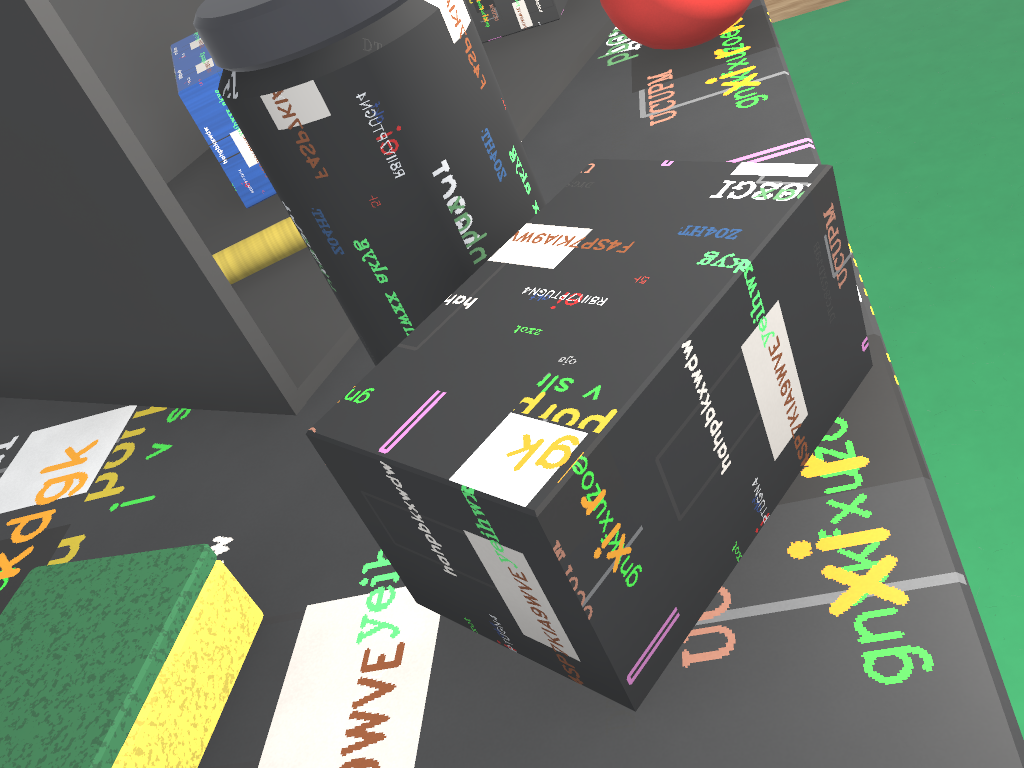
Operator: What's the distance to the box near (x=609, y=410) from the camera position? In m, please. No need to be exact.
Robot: 0.20
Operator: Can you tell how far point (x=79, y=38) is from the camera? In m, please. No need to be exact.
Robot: 0.59
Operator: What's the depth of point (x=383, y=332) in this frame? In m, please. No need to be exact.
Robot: 0.30
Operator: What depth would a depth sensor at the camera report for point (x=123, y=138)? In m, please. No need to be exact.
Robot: 0.31
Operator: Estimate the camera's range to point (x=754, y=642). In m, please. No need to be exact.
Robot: 0.23
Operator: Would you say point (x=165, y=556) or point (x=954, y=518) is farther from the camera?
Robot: point (x=954, y=518)
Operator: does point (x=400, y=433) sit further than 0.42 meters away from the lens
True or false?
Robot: False.
